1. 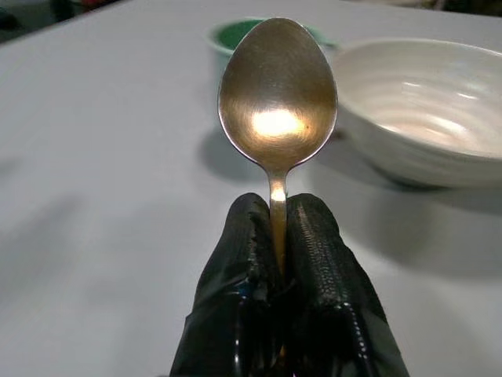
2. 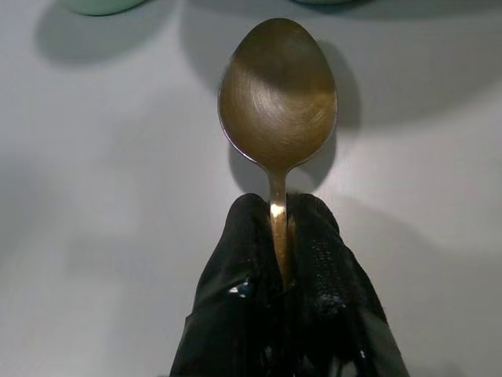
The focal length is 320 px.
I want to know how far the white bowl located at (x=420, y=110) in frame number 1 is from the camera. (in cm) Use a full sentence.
Looking through the camera, the white bowl located at (x=420, y=110) in frame number 1 is about 27.5 cm away.
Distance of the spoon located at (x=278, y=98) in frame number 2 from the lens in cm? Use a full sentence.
The distance between the lens and the spoon located at (x=278, y=98) in frame number 2 is 11.4 cm.
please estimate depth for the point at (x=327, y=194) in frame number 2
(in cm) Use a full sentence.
The distance between the lens and the point at (x=327, y=194) in frame number 2 is 11.9 cm.
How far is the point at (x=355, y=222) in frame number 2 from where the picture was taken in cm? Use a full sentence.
Looking through the camera, the point at (x=355, y=222) in frame number 2 is about 11.2 cm away.
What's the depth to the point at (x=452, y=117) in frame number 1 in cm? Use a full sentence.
The z-distance from the camera to the point at (x=452, y=117) in frame number 1 is 26.6 cm.
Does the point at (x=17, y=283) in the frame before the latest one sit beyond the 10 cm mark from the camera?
Yes.
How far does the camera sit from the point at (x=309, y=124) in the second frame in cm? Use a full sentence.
From where the picture was taken, the point at (x=309, y=124) in the second frame is about 11.2 cm away.
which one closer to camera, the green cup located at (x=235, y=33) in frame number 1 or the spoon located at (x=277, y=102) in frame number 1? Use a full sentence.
Between the spoon located at (x=277, y=102) in frame number 1 and the green cup located at (x=235, y=33) in frame number 1, the nearer to the camera turns out to be the spoon.
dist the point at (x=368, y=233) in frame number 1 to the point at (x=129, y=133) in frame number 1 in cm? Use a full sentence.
The point at (x=368, y=233) in frame number 1 and the point at (x=129, y=133) in frame number 1 sit about 21.3 cm from each other.
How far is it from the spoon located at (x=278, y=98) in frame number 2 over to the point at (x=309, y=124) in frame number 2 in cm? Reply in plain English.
Straight-line distance, the spoon located at (x=278, y=98) in frame number 2 to the point at (x=309, y=124) in frame number 2: 1.5 cm.
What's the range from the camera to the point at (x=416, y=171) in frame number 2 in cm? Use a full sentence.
The point at (x=416, y=171) in frame number 2 lies at roughly 11.7 cm from the camera.
